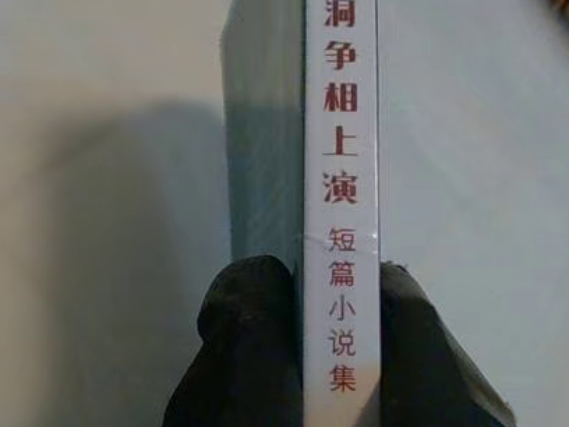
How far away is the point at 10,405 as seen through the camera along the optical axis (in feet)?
0.51

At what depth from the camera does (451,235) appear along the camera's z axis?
1.022 feet

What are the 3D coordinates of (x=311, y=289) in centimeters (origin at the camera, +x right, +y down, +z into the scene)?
(0.3, 0.9, 6.6)

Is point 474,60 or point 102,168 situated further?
point 474,60

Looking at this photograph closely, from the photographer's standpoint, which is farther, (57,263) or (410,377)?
(57,263)

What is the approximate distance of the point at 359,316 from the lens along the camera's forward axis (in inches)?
2.59

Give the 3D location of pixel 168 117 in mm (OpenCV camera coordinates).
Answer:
(-49, -39, 240)

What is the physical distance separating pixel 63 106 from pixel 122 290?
76 mm

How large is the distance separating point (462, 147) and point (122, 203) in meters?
0.23

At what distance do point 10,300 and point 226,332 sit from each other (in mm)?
126

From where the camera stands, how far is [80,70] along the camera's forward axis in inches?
8.92

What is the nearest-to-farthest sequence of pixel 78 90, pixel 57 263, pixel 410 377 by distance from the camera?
1. pixel 410 377
2. pixel 57 263
3. pixel 78 90

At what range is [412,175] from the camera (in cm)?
31.8

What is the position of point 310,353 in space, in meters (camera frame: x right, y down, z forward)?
(0.003, 0.016, 0.064)

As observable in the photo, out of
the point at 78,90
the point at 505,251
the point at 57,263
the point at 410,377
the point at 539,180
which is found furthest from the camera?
the point at 539,180

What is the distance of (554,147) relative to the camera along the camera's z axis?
44.4cm

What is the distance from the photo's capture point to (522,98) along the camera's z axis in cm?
45.5

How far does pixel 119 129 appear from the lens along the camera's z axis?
0.22 metres

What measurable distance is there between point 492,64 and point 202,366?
44.6cm

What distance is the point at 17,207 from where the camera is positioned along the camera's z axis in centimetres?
18.5

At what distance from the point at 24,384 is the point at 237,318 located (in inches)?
4.65

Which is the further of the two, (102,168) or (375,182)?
(102,168)
